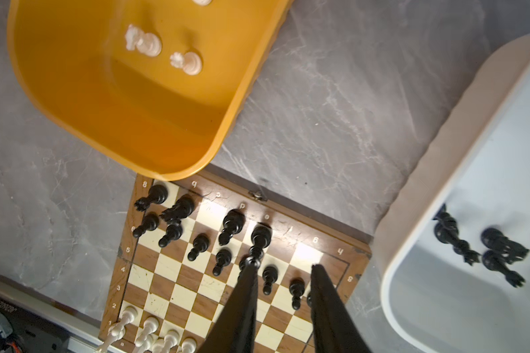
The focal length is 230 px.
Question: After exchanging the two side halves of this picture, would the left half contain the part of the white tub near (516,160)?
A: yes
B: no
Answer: A

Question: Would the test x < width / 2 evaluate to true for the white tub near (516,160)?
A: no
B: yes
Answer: A

